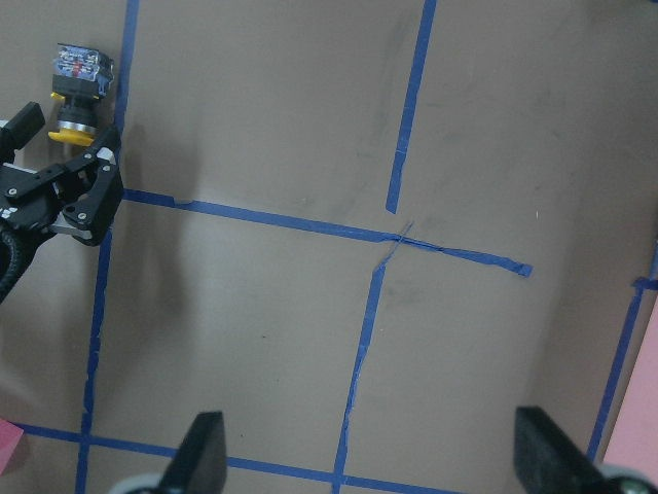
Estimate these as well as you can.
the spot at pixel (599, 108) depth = 40.7 cm
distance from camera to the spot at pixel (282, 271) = 42.7 cm
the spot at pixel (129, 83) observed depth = 40.3 cm
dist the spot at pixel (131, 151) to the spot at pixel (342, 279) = 21.5 cm
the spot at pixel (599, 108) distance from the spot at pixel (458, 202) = 14.3 cm
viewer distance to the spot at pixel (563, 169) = 41.5 cm
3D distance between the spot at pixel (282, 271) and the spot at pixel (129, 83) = 20.5 cm
